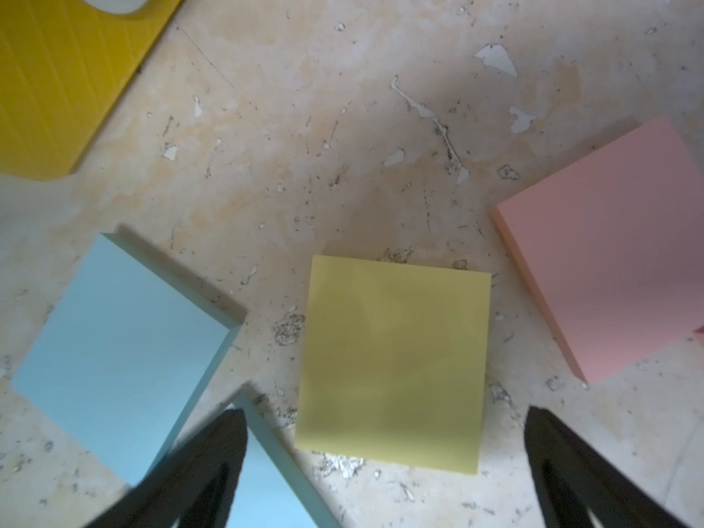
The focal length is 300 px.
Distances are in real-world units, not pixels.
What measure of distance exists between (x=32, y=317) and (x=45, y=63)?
110 mm

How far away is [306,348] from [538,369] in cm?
9.8

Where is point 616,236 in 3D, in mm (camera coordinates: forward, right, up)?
(110, 107, 10)

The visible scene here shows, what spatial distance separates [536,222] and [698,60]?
101 mm

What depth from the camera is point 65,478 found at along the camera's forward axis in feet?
0.505

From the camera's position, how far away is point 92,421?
141 millimetres

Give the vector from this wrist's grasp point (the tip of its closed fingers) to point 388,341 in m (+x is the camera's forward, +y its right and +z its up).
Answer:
(0.018, 0.006, 0.021)

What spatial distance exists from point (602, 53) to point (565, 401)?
144mm

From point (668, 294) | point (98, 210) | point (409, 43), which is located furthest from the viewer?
point (98, 210)

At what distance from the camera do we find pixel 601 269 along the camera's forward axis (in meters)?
0.111

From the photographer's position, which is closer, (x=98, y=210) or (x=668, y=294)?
(x=668, y=294)

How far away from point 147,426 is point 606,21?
26.2cm

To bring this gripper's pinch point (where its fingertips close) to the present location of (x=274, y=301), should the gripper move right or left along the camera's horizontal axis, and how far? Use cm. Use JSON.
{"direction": "left", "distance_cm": 4.4}

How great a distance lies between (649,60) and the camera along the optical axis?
0.384 feet

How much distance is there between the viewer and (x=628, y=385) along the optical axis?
0.116 m

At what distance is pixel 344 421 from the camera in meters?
0.116

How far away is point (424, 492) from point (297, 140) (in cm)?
15.8

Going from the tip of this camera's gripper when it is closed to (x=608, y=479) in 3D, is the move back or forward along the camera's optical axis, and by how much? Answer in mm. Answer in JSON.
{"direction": "back", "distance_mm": 34}

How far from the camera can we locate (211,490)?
0.092m

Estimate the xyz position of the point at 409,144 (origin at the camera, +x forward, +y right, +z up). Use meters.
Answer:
(0.132, 0.027, 0.051)

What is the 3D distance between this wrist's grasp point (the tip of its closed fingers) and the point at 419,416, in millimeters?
24

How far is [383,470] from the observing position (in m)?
0.130

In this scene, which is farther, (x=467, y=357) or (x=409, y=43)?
(x=409, y=43)

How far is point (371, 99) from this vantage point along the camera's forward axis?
13.5 cm

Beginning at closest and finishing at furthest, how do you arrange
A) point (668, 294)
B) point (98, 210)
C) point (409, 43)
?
1. point (668, 294)
2. point (409, 43)
3. point (98, 210)

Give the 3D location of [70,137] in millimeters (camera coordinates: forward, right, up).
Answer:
(144, -127, 54)
